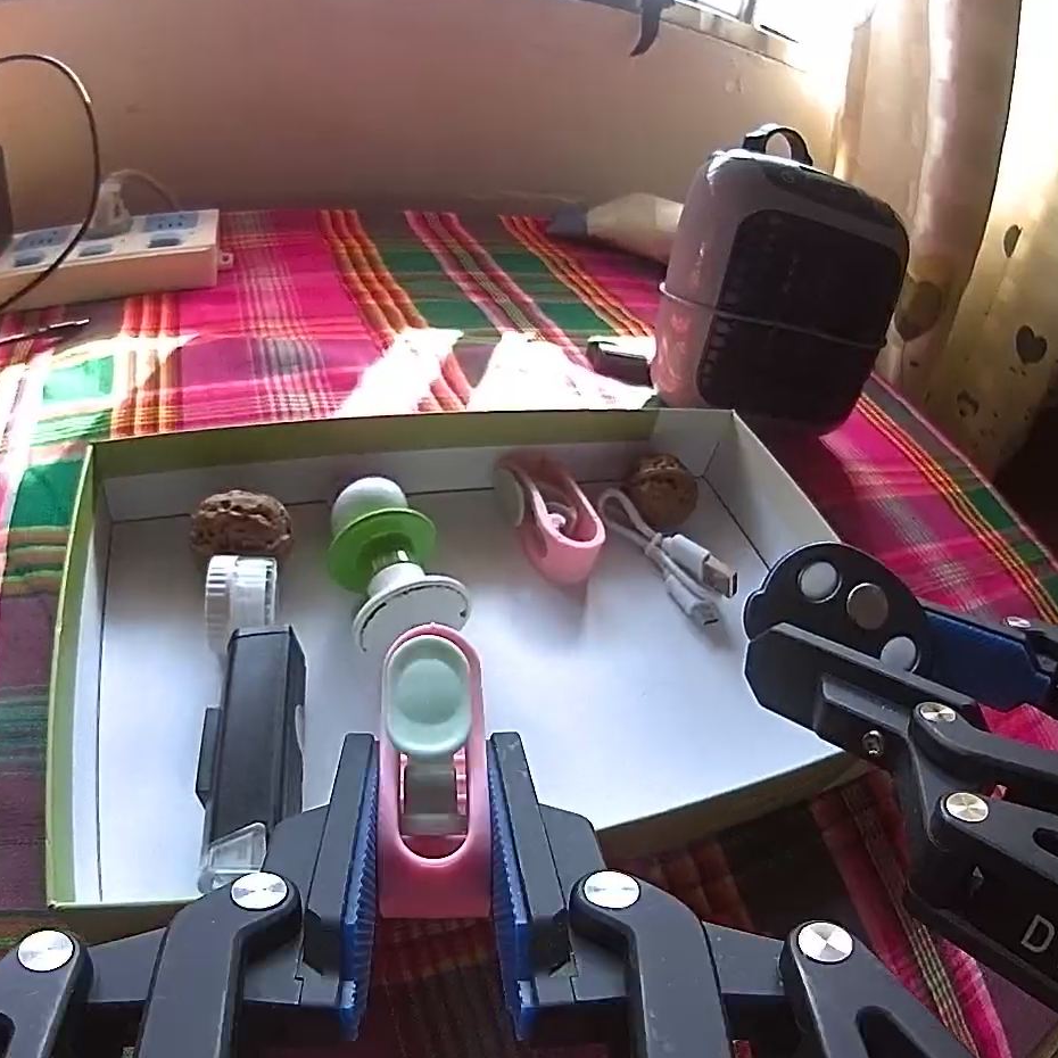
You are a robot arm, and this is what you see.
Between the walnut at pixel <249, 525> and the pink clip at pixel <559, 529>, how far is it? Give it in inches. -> 4.0
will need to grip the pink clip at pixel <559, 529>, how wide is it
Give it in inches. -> 1.1
